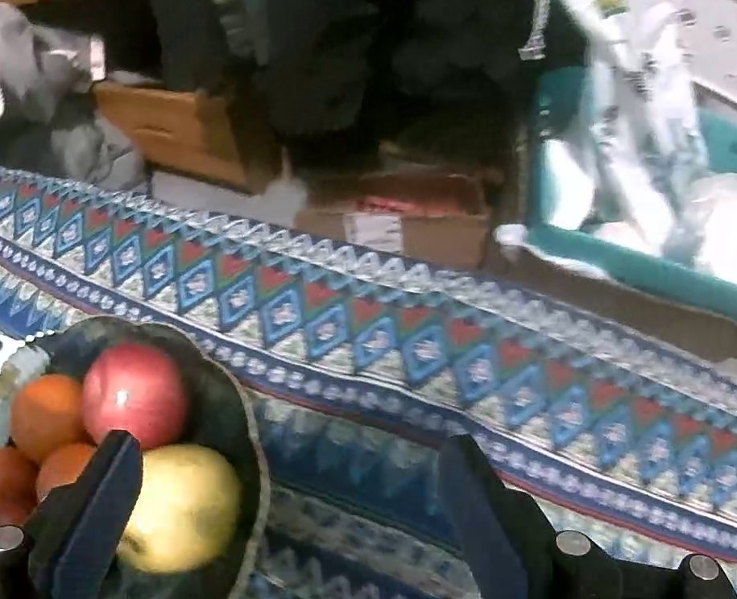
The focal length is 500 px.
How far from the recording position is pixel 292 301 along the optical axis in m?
0.348

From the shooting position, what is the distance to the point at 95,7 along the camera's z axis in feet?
2.454

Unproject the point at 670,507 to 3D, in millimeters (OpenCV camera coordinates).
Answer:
(212, 136, 272)

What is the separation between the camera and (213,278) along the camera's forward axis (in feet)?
1.182

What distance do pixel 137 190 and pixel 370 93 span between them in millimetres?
569

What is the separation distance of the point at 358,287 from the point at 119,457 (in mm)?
264

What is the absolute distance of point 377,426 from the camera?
0.950 ft

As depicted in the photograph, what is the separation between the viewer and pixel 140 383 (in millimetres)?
255

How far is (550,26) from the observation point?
1.317ft

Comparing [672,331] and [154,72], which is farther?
[154,72]

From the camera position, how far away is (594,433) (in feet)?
0.968

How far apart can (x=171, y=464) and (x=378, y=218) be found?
1.668 feet

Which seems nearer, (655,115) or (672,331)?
(655,115)

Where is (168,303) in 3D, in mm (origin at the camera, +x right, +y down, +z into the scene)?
(-150, 2, 355)

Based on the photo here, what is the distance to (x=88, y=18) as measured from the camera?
0.752 meters

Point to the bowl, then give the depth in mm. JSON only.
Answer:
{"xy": [244, 406], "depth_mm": 262}

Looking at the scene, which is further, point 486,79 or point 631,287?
point 486,79

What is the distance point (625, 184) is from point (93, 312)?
0.501 metres
